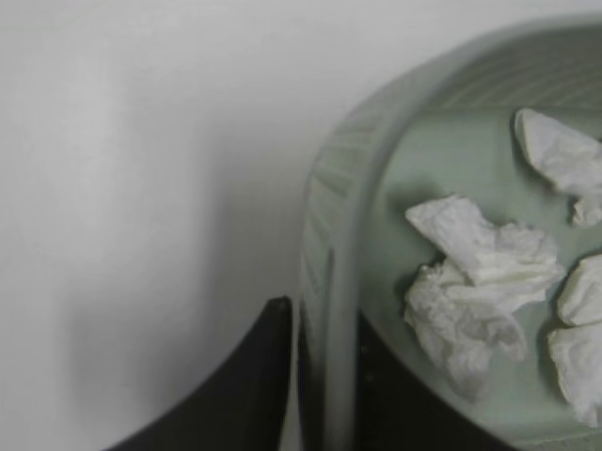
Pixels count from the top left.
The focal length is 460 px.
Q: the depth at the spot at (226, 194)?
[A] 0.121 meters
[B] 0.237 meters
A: [A] 0.121 meters
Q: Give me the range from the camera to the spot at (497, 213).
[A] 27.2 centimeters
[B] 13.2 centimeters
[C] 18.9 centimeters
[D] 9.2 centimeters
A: [B] 13.2 centimeters
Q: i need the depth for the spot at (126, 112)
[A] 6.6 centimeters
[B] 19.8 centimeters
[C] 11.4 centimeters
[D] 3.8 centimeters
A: [C] 11.4 centimeters
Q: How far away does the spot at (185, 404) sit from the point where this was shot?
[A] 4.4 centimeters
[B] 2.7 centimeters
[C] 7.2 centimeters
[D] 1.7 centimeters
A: [C] 7.2 centimeters
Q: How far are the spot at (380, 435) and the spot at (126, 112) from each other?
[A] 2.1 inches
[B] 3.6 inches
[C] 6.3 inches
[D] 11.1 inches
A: [B] 3.6 inches
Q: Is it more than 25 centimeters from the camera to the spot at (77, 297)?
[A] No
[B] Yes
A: [A] No
